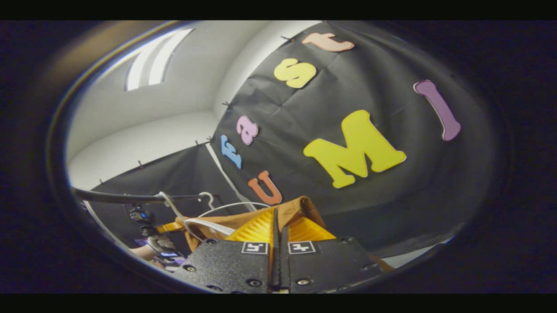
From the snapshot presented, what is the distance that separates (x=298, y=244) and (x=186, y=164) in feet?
4.657

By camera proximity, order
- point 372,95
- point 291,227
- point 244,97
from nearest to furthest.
1. point 291,227
2. point 372,95
3. point 244,97

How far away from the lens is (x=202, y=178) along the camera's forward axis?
3.511 feet

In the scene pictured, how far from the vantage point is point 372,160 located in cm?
42.1

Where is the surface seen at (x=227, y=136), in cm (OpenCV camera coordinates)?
(-37.2, -17.1, 94.7)

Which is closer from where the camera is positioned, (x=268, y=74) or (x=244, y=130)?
(x=268, y=74)

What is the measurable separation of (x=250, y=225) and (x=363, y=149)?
1.612 feet

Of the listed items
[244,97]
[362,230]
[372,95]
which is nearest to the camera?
[372,95]

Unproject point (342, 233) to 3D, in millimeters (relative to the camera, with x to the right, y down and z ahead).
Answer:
(387, 512, 604)

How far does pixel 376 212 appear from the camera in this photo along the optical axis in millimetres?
450

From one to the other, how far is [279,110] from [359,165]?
46.5 centimetres

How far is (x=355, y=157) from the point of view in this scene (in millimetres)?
470

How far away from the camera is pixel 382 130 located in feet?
1.143

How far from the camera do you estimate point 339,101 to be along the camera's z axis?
1.375ft

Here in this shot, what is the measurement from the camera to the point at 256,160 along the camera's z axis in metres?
0.853

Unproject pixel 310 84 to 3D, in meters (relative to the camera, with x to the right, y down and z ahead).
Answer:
(0.129, -0.338, 0.457)

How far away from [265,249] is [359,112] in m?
0.504

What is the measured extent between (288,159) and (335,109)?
38.2cm

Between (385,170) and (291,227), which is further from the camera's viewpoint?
(385,170)

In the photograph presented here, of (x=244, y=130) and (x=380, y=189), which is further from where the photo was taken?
(x=244, y=130)

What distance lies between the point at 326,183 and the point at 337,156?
181 millimetres

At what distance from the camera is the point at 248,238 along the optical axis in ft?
0.260

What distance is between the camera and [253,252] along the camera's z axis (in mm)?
57
